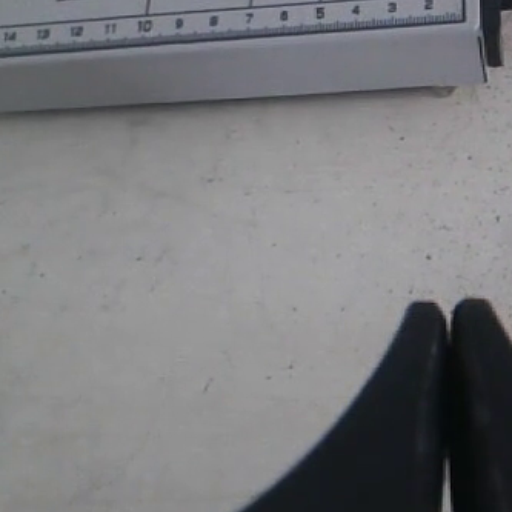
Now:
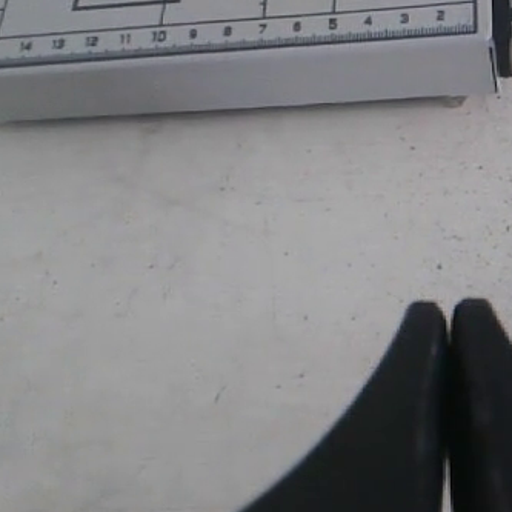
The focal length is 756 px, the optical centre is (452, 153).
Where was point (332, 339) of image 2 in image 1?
[322, 330]
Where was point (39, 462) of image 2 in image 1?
[26, 454]
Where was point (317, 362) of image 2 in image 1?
[306, 353]
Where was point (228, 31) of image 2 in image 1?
[214, 21]
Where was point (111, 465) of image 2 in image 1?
[99, 457]
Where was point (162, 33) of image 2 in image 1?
[147, 22]
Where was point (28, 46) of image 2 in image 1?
[12, 37]
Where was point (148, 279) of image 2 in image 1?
[135, 270]
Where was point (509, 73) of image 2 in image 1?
[498, 62]
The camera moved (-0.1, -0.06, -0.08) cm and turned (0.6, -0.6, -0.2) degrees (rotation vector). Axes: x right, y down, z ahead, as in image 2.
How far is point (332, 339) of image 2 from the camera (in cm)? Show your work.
Match in image 1: (322, 330)
Lens distortion: small
Corrected for the turn = (322, 330) rotated by (-0.6, 0.6, 0.2) degrees = (329, 338)
Disparity in x = 329 - 332 = -3 px, too small to triangulate
Estimated depth ~ 21.4 cm
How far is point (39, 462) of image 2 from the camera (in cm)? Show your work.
Match in image 1: (26, 454)
Lens distortion: too large to triangulate
Estimated depth ~ 21.2 cm
